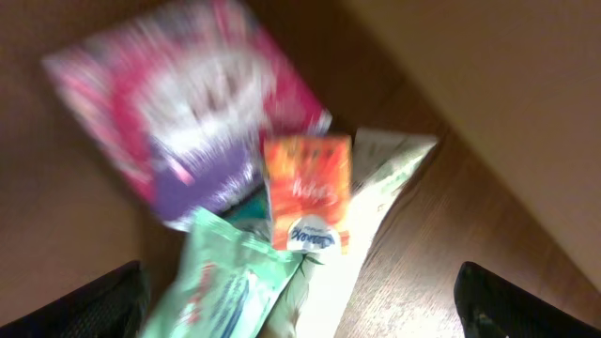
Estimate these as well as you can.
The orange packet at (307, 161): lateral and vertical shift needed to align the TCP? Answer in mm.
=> Right 5 mm, then up 3 mm
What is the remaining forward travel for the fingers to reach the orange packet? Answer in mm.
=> Approximately 87 mm
